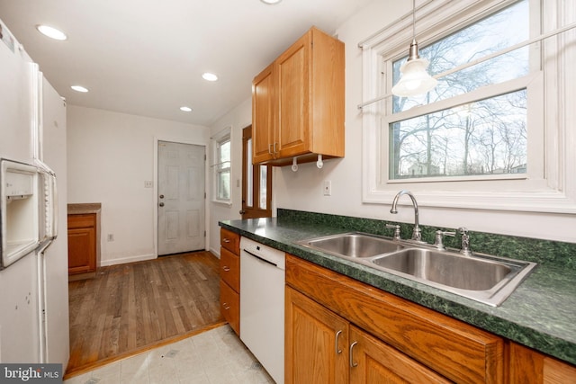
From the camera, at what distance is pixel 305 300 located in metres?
1.08

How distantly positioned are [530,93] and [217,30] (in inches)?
75.7

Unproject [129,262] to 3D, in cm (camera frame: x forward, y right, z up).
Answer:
(368, -253, -112)

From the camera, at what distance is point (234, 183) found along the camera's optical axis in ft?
11.1

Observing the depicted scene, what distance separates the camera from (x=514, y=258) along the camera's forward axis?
945 mm

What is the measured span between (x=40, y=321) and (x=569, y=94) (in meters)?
2.39

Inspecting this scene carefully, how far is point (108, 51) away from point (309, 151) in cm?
201

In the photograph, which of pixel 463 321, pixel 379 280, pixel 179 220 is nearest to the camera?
pixel 463 321

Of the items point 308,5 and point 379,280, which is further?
point 308,5

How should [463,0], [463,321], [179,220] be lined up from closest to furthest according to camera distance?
[463,321], [463,0], [179,220]

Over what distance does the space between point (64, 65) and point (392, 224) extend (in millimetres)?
3222

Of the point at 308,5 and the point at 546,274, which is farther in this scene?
the point at 308,5

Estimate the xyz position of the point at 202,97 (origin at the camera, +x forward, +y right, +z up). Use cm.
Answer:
(304, -112, 124)

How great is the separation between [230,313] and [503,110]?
2.10 m

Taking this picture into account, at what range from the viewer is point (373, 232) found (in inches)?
58.1

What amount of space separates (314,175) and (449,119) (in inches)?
40.2

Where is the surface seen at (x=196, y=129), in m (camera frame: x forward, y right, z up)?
(4.27, -1.69, 1.15)

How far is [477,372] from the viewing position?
1.81 ft

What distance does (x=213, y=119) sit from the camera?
3967 millimetres

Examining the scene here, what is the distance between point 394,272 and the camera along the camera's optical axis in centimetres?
79

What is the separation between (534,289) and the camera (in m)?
0.66

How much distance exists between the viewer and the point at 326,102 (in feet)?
5.25

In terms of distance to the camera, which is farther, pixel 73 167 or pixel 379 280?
pixel 73 167
